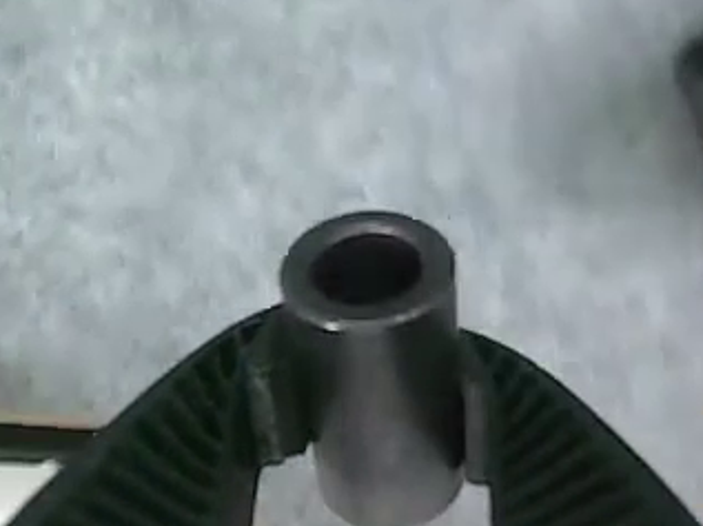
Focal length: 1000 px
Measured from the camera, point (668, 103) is 14.2 cm away.
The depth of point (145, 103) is 16.1 cm.
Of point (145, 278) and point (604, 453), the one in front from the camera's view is point (604, 453).
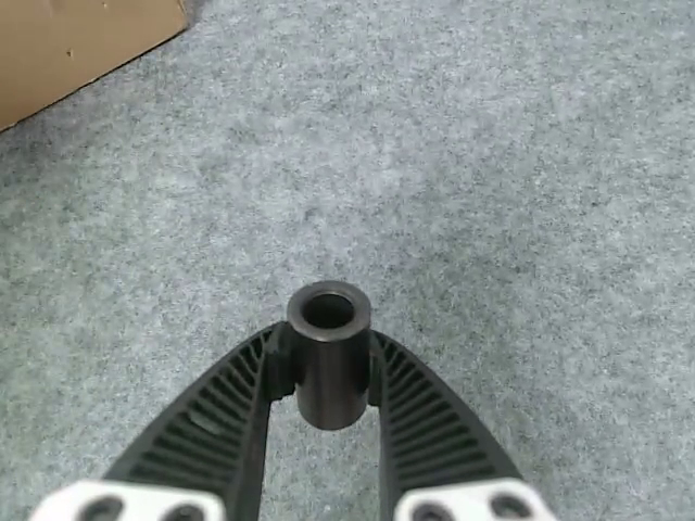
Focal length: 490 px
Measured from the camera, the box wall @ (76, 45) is 26.9 cm away.
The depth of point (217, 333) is 23.8 cm.
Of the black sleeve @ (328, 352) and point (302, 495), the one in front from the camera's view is the black sleeve @ (328, 352).
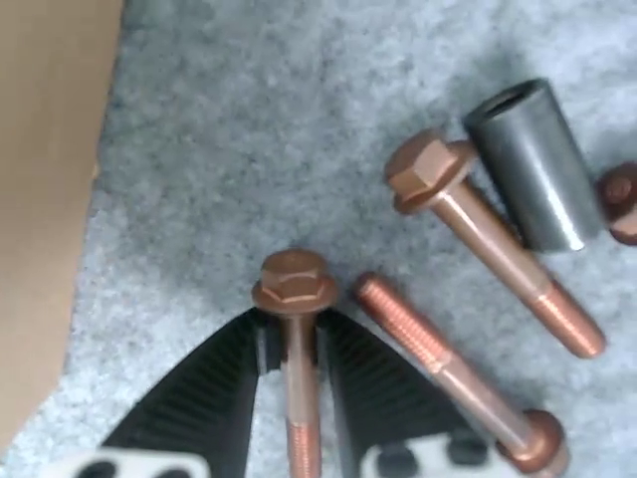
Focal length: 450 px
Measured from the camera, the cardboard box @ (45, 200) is 8.7 cm away.
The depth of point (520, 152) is 9.1 cm.
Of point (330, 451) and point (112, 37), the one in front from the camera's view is point (112, 37).
